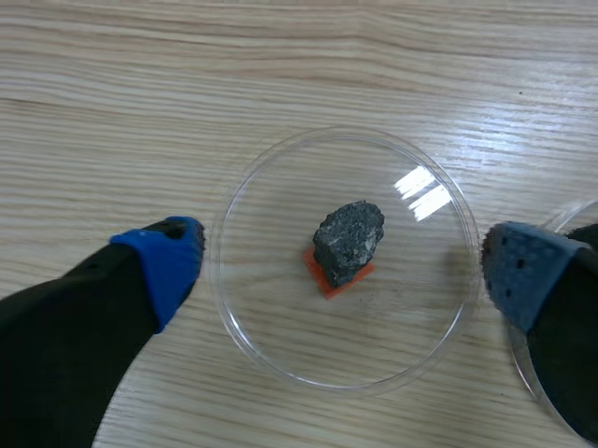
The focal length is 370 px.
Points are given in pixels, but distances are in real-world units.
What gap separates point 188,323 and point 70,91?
112 mm

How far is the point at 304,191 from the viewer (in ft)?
0.464

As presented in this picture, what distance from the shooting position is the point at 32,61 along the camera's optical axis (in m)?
0.160

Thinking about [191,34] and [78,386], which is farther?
[191,34]

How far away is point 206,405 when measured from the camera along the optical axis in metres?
0.137

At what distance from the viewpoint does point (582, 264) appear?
2.98 inches

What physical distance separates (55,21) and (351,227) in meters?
0.161

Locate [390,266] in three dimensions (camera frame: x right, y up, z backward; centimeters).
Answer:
(3.2, -1.3, -13.6)

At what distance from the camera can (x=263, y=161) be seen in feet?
0.474

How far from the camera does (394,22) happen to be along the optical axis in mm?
144

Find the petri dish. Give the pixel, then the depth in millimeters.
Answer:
(271, 308), 138 millimeters

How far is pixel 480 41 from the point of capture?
14.0 cm

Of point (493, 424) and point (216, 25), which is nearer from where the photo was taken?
point (493, 424)

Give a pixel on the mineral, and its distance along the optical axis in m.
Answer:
(348, 242), 0.117 m

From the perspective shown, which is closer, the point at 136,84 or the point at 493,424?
the point at 493,424

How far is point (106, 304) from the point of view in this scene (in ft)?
0.248

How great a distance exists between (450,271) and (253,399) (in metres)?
0.086

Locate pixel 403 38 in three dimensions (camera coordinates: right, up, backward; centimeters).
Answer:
(4.0, 7.6, -14.3)

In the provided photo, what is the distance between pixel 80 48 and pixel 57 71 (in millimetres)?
14
